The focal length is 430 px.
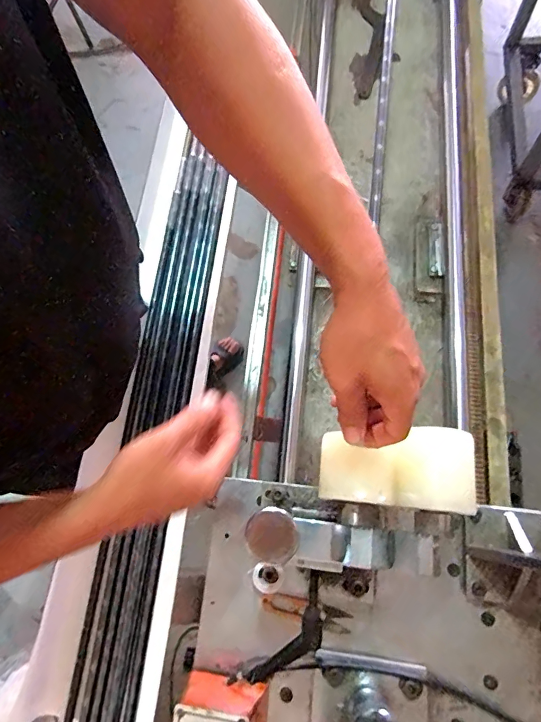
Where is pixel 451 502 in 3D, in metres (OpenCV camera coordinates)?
(0.158, 0.124, 0.376)

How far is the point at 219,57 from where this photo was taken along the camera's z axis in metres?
0.28

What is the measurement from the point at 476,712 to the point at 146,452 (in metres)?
0.45

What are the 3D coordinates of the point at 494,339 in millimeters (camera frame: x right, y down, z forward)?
(366, -35, 711)

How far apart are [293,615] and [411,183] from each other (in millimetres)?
771

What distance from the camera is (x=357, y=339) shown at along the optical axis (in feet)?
1.01

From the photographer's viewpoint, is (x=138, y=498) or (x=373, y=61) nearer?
(x=138, y=498)

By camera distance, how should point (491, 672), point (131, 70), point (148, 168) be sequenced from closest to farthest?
point (491, 672) < point (131, 70) < point (148, 168)

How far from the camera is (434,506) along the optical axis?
37.8cm

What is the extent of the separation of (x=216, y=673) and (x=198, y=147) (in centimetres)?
76.8

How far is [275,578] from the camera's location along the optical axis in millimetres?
505

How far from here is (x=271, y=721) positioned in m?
0.47

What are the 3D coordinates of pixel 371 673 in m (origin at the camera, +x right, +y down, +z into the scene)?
(0.113, 0.352, 0.479)

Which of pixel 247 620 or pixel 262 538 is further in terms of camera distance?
pixel 247 620

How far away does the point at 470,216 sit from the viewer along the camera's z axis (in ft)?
2.50

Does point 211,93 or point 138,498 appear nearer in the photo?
point 211,93

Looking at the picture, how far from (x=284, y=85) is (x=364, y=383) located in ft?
0.71

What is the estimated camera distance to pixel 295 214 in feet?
1.04

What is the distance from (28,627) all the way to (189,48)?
1.62 m

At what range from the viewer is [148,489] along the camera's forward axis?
35.1 cm

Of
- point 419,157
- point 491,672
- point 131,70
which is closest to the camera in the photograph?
point 491,672

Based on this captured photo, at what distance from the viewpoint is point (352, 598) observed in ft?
1.62

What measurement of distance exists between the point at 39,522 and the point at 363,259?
12.32 inches
